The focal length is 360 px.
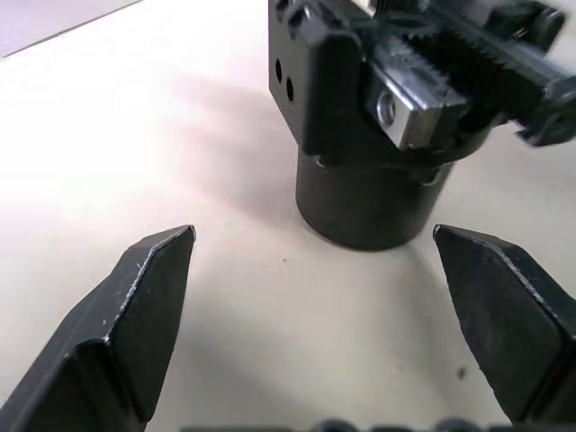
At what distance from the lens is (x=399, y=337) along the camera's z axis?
95 mm

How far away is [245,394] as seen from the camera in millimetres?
83

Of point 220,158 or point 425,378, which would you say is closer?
point 425,378

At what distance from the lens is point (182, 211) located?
0.407 feet

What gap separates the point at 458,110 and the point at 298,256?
0.067 m

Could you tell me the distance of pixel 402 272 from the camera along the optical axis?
0.361 ft

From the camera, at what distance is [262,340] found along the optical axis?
0.093 meters

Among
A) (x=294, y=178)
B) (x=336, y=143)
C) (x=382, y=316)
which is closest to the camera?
(x=336, y=143)

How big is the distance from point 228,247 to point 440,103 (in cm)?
7.7

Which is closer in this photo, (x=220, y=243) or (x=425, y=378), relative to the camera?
(x=425, y=378)

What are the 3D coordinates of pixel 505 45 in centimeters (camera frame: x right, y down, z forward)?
(4.1, -3.2, 6.6)

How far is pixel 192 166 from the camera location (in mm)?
140

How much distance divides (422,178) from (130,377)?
7.9cm

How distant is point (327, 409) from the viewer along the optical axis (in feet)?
0.272

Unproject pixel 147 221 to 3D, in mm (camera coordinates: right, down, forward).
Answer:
(-48, 2, 120)

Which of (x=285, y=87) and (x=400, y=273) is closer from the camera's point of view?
(x=285, y=87)

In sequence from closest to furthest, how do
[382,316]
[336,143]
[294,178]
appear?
[336,143], [382,316], [294,178]

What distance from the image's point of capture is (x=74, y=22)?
24.0 centimetres

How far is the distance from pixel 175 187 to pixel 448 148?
0.095 meters

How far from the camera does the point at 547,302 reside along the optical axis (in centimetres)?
6.1

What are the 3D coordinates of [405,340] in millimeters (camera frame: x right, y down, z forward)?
(32, 34, 95)

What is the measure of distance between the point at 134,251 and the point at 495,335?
0.254 feet
